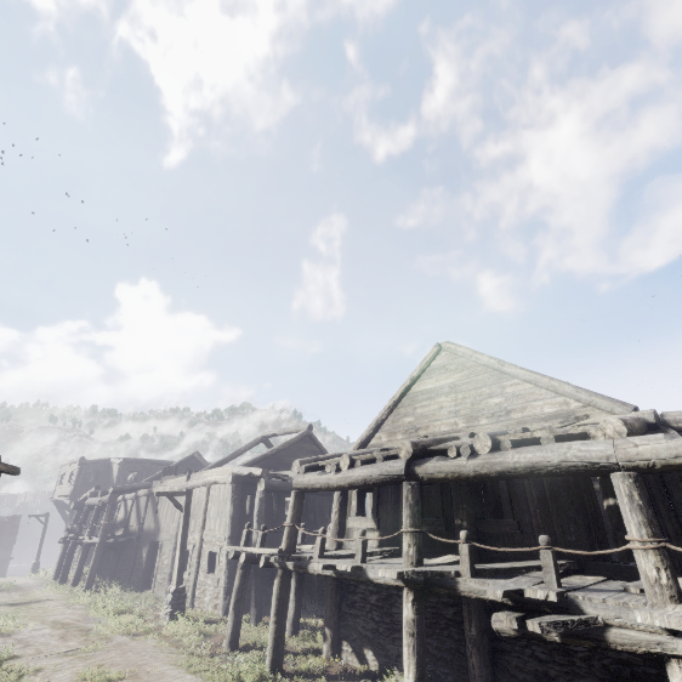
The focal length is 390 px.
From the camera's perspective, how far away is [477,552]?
932 centimetres

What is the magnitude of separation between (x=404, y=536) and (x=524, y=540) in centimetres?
288

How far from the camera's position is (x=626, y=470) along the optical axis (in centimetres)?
635

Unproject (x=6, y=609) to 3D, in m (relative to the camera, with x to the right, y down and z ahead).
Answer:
(-14.33, 11.63, 15.80)

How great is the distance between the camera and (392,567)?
333 inches

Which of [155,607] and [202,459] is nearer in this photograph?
[155,607]

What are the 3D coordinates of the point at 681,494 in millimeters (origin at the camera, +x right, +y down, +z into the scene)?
(6199, 2861, 7281)

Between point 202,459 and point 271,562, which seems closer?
point 271,562

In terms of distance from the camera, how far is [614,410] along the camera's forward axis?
8.65 metres

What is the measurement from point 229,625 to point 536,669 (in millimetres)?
8673

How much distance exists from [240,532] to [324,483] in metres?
8.76

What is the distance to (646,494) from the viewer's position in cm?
613

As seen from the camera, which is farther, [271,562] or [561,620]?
[271,562]

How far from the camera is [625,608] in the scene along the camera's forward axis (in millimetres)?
5612

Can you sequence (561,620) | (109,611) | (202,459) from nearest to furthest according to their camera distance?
1. (561,620)
2. (109,611)
3. (202,459)

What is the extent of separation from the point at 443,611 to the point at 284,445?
1275 centimetres

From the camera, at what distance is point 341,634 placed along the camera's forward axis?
11.4 metres

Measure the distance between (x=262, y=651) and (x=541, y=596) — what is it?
9.51 meters

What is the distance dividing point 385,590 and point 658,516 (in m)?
6.86

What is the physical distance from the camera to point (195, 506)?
770 inches

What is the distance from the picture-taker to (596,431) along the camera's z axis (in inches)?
272

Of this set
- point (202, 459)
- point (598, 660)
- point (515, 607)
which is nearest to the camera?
point (515, 607)

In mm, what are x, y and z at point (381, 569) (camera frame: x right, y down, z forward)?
(808, 4696, 7802)
